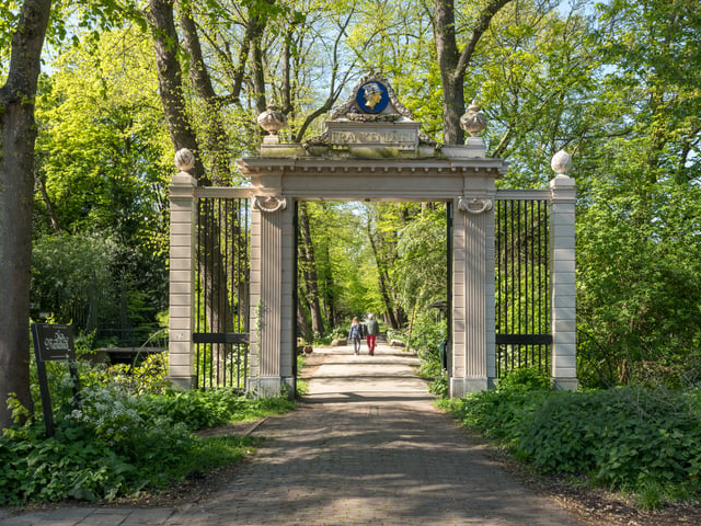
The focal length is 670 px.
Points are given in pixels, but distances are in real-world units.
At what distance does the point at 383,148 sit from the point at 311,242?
20.1m

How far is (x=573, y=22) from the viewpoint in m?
21.4

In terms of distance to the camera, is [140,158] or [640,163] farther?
[140,158]

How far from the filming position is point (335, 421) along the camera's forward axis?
11.1 metres

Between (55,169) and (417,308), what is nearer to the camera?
(417,308)

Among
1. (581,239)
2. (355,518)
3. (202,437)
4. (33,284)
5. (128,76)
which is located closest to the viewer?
(355,518)

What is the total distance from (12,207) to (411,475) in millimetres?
5311

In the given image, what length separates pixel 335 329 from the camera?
4275 cm

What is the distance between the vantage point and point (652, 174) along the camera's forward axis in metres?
17.1

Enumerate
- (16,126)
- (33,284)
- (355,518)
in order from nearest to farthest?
(355,518) → (16,126) → (33,284)

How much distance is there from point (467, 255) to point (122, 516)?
8475 millimetres

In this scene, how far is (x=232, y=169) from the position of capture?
61.0ft

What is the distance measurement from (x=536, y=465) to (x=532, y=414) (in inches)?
33.0

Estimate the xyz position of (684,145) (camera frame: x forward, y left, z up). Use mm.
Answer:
(18695, -9431, 3329)

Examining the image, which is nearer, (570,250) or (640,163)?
(570,250)

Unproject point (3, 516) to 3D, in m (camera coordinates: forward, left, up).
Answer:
(6.00, 3.06, -2.24)

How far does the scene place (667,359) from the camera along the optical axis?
43.4 ft

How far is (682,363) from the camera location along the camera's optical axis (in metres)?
12.9

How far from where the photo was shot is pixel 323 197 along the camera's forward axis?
511 inches

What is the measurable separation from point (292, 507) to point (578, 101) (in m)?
18.9

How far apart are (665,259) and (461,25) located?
33.4 ft

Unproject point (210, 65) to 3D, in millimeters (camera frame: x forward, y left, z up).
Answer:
(21775, 4515, 6398)

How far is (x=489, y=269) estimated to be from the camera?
42.4 feet
